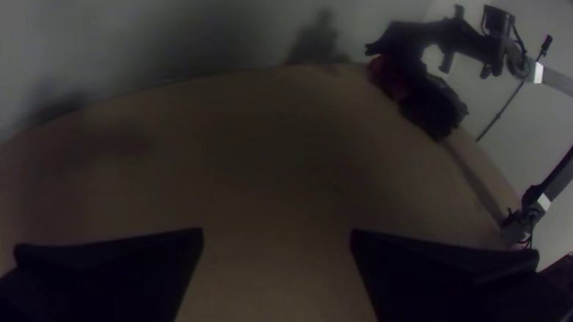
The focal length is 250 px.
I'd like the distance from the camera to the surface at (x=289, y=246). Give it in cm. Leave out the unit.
30.8
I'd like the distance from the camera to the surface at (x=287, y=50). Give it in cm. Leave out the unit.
70.9
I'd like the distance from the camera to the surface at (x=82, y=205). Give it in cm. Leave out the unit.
25.7
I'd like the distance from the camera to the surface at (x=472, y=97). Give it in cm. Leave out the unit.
119.5
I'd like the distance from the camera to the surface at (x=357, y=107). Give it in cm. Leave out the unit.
57.2
